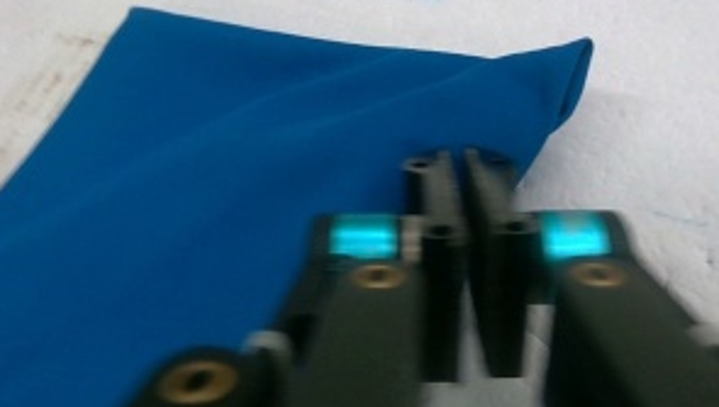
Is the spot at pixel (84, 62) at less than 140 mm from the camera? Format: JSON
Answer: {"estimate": false}
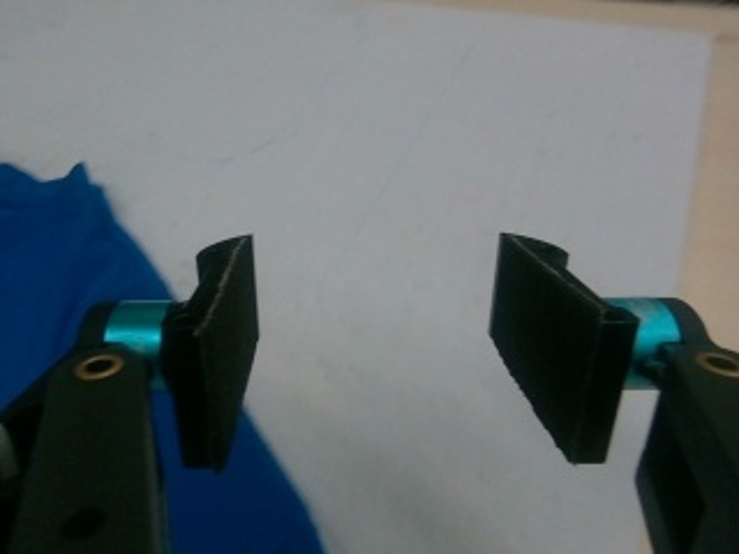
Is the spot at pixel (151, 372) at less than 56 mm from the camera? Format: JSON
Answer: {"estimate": false}
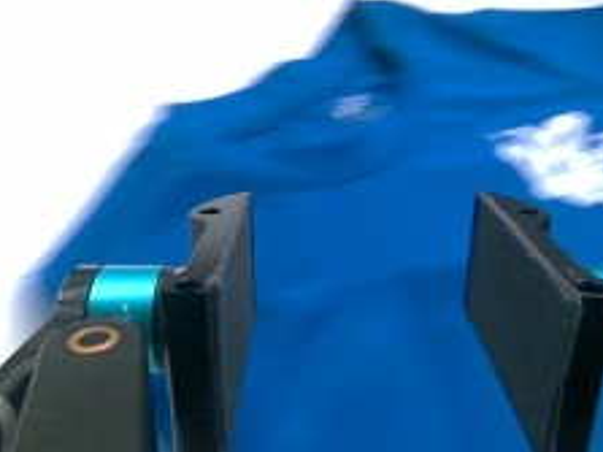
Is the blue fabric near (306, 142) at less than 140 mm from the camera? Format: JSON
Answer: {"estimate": false}
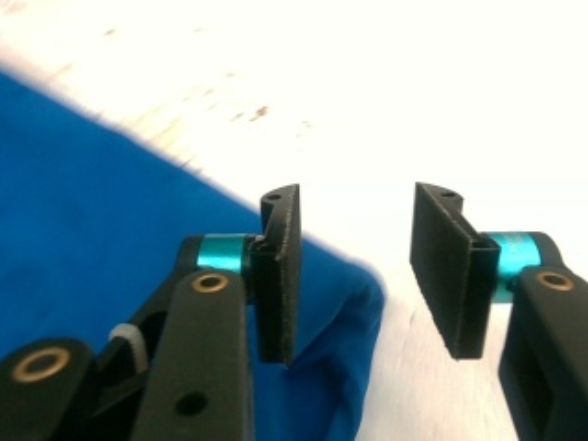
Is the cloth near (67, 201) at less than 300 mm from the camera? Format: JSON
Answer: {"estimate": true}
